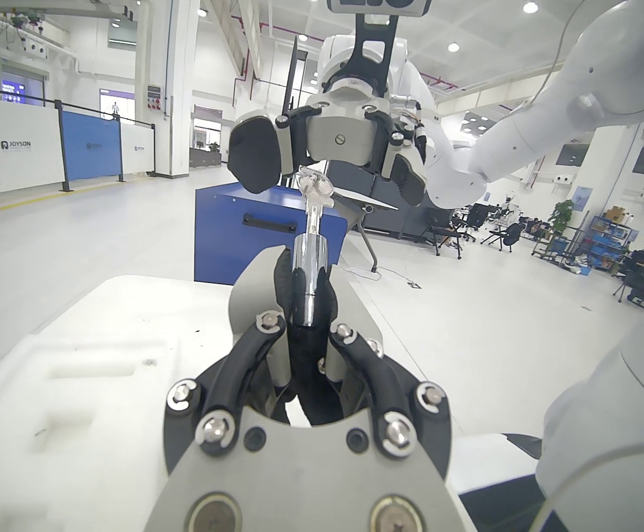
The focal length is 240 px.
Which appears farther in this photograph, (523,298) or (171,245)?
(523,298)

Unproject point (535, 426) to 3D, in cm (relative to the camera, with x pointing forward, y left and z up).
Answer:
(116.0, -119.7, -82.1)

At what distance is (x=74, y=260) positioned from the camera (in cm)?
166.6

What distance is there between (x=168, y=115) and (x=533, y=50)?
23.327 feet

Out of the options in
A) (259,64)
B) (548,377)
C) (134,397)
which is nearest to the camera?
(134,397)

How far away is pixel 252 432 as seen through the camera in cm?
6.0

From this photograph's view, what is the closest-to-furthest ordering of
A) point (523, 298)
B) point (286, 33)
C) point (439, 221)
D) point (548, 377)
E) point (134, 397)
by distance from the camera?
1. point (134, 397)
2. point (548, 377)
3. point (523, 298)
4. point (439, 221)
5. point (286, 33)

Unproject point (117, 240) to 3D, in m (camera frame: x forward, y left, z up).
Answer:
(2.125, 1.735, 0.272)

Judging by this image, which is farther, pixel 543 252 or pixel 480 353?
pixel 543 252

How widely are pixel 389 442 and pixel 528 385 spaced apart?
210.1 cm

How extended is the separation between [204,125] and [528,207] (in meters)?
9.17

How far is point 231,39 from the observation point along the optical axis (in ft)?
18.03

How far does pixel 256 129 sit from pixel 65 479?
0.34 metres

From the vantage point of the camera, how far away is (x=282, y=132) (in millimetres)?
190

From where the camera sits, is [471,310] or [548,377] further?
[471,310]

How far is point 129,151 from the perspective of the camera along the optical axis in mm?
4500

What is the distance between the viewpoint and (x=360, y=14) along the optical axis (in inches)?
6.77

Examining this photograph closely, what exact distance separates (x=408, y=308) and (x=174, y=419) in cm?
224.1

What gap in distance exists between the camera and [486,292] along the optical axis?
284.0cm

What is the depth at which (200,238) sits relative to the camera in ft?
2.15

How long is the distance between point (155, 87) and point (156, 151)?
49.24 inches

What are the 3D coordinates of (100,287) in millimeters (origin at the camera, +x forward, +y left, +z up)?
(499, 447, -36)

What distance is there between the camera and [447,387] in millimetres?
1312
